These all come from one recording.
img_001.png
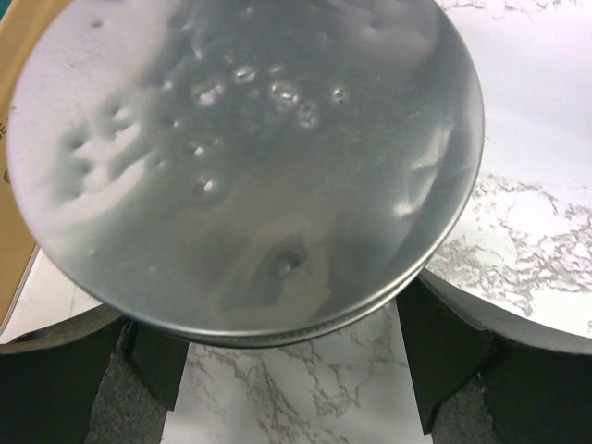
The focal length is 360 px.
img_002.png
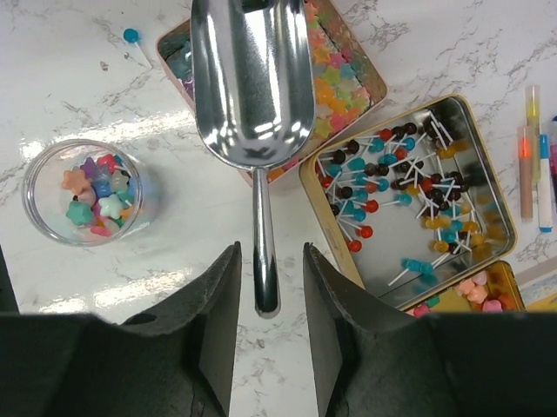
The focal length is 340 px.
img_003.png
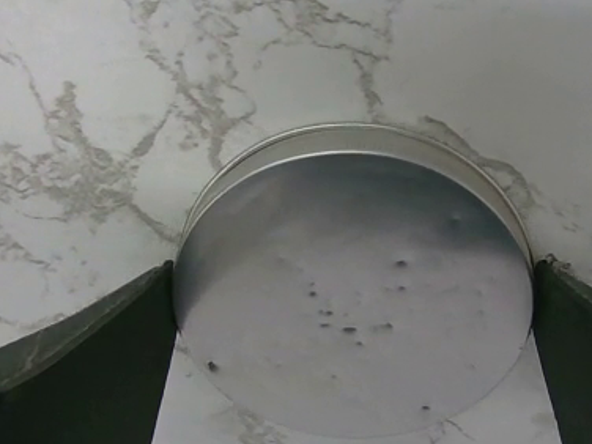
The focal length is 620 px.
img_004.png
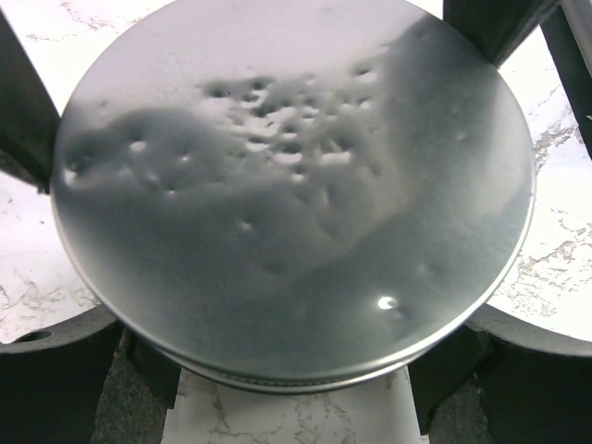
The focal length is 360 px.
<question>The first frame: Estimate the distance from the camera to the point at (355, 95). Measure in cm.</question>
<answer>6.4</answer>
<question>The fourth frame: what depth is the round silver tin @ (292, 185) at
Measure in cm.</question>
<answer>6.4</answer>
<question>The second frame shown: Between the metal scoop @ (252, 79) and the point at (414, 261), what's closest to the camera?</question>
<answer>metal scoop @ (252, 79)</answer>
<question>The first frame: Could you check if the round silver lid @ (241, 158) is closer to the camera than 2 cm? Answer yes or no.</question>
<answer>No.</answer>
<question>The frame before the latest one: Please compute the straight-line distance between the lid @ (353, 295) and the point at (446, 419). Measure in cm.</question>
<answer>4.7</answer>
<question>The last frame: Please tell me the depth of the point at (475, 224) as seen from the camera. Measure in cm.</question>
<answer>6.2</answer>
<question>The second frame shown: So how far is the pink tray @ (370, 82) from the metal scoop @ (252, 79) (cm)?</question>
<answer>23.7</answer>
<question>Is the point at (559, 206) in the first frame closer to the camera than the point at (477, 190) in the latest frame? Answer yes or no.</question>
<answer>No.</answer>
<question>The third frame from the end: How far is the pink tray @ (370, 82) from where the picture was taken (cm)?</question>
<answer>36.5</answer>
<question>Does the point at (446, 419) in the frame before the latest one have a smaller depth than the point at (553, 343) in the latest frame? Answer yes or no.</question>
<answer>No.</answer>
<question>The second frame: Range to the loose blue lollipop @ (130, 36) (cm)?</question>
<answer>34.3</answer>
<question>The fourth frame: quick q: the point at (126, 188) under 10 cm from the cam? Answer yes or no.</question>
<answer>Yes.</answer>
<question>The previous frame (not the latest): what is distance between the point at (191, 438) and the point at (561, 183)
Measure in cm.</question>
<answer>13.0</answer>
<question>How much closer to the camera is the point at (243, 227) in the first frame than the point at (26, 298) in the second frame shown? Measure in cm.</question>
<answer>28.3</answer>
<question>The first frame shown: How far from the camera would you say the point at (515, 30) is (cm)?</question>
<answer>18.5</answer>
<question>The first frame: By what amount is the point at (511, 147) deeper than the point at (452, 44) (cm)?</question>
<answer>9.9</answer>
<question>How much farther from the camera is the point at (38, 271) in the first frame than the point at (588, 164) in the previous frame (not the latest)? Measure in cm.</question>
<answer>4.2</answer>
